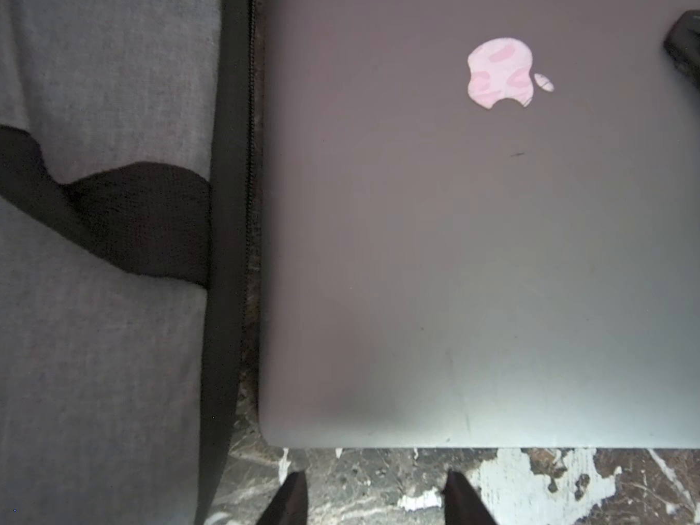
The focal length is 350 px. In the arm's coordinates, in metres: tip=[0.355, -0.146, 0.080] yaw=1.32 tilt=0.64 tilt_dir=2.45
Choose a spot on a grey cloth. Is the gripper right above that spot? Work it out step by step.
Grey cloth: at (46, 350)
Spot straight below the gripper: (342, 439)
Offset right in the picture ~ -0.093 m
Offset up in the picture ~ 0.035 m
Picture right, in the arm's axes = (cos(yaw), sin(yaw)) = (cos(1.32), sin(1.32)) = (0.248, 0.969)
Picture up, in the arm's axes = (-sin(yaw), cos(yaw)) = (-0.969, 0.248)
Move = offset right * picture right + offset up * picture up = -0.093 * (0.248, 0.969) + 0.035 * (-0.969, 0.248) = (-0.057, -0.081) m
New position = tip + move = (0.355, -0.146) + (-0.057, -0.081) = (0.298, -0.227) m
Length of the move = sqrt((-0.057)**2 + (-0.081)**2) = 0.099 m
Lined up (within 0.02 m)? 0.099 >= 0.02, so no
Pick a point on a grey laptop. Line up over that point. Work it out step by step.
Grey laptop: at (512, 259)
Spot straight below the gripper: (342, 439)
Offset right in the picture ~ 0.065 m
Offset up in the picture ~ 0.066 m
Picture right, in the arm's axes = (cos(yaw), sin(yaw)) = (cos(1.32), sin(1.32)) = (0.248, 0.969)
Picture up, in the arm's axes = (-sin(yaw), cos(yaw)) = (-0.969, 0.248)
Move = offset right * picture right + offset up * picture up = 0.065 * (0.248, 0.969) + 0.066 * (-0.969, 0.248) = (-0.048, 0.079) m
New position = tip + move = (0.355, -0.146) + (-0.048, 0.079) = (0.307, -0.067) m
Length of the move = sqrt((-0.048)**2 + 0.079**2) = 0.092 m
Lined up before moving (within 0.02 m)? 0.092 >= 0.02, so no
